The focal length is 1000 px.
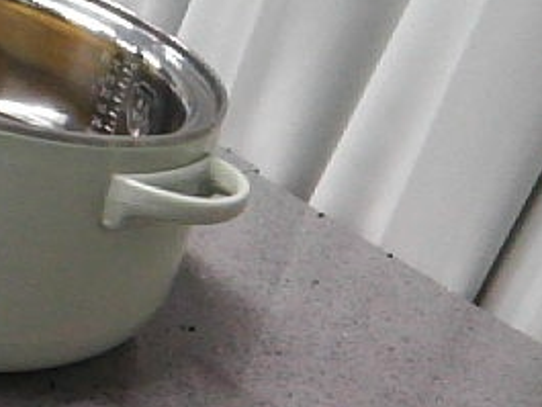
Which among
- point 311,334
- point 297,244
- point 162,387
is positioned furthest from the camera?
point 297,244

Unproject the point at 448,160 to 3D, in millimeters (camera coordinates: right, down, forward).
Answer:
(128, -30, 746)

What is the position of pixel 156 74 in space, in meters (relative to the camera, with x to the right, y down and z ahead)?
(-0.062, -0.070, 0.547)

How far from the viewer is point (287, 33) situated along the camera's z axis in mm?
816

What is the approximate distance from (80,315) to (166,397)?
0.257 ft

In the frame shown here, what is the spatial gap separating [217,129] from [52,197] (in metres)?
0.103

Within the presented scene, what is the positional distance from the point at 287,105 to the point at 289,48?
0.147ft

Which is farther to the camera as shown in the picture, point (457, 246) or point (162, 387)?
point (457, 246)

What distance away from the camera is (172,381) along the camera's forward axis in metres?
0.507

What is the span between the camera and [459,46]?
73.6cm

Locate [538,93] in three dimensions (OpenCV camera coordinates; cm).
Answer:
(18.1, -7.4, 71.3)

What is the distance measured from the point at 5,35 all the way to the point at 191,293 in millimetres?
185

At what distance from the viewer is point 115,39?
22.26 inches

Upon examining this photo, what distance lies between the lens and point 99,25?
56.9 cm

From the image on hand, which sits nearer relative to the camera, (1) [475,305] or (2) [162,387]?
(2) [162,387]

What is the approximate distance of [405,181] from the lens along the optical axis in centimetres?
76.9

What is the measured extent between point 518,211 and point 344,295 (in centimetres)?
15.8

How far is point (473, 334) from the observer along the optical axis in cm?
68.9

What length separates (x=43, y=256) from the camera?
0.408 meters

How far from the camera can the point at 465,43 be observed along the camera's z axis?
2.383 ft

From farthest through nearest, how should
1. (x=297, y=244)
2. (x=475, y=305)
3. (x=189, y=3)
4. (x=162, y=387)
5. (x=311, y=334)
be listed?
(x=189, y=3) → (x=475, y=305) → (x=297, y=244) → (x=311, y=334) → (x=162, y=387)

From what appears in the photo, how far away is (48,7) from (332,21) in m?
0.283

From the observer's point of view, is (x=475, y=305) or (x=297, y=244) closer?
(x=297, y=244)
